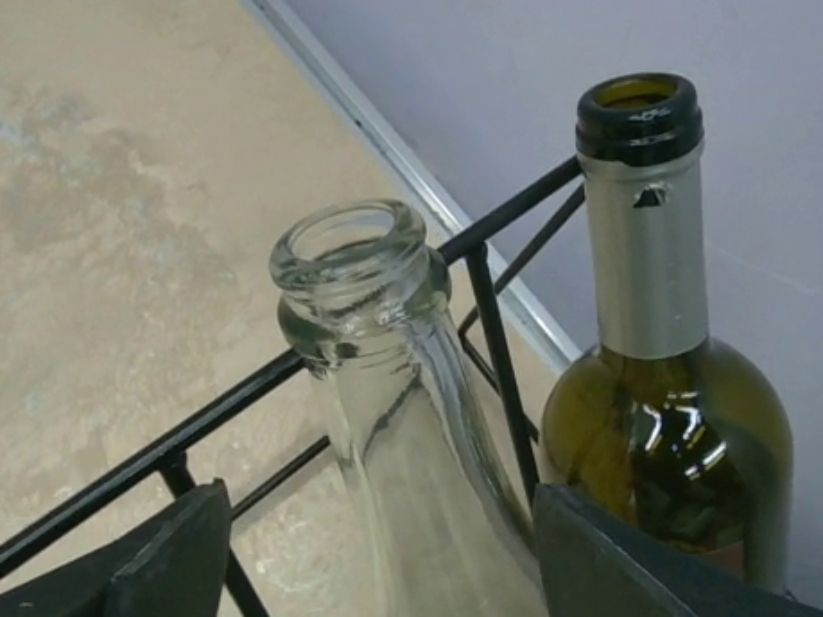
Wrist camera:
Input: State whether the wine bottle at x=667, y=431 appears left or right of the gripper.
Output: right
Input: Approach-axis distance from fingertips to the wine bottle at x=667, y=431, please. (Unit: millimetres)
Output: 46
